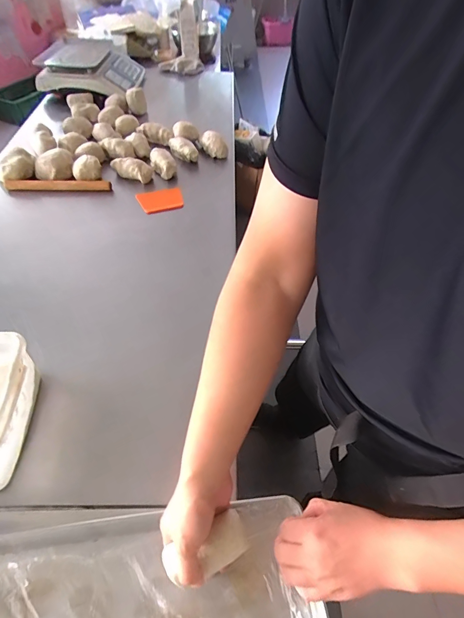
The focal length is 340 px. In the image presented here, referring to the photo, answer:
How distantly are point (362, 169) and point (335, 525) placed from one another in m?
0.393

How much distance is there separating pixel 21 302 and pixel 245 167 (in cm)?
171.3

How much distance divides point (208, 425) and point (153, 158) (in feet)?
3.152

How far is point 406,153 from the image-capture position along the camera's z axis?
0.688 ft

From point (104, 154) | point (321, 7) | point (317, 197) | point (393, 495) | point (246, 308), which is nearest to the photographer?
point (321, 7)

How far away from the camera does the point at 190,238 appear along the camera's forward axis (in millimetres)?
958

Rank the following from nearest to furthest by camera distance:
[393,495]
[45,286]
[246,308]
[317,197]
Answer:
[317,197], [246,308], [393,495], [45,286]

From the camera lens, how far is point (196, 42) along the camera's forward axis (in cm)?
174.2

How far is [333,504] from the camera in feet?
1.458

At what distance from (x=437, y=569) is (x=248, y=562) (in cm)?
24.3

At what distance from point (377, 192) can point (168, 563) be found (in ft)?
1.557

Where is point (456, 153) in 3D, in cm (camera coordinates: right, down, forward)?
(12.1, -8.3, 18.5)

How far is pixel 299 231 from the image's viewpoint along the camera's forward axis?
0.319 metres

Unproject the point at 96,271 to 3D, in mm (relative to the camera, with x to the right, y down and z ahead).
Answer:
(-337, -94, 860)

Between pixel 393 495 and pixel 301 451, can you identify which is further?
pixel 301 451

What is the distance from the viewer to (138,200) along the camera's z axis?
1.003 meters

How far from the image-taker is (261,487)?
4.384 ft

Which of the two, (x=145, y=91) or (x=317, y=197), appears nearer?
(x=317, y=197)

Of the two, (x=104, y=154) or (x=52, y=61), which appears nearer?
(x=104, y=154)

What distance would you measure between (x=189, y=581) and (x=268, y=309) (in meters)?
0.321

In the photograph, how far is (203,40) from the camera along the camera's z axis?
1.829 m

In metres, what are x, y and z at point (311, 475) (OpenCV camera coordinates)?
(0.317, 0.660, 1.367)

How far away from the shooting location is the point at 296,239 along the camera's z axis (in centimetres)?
32.5
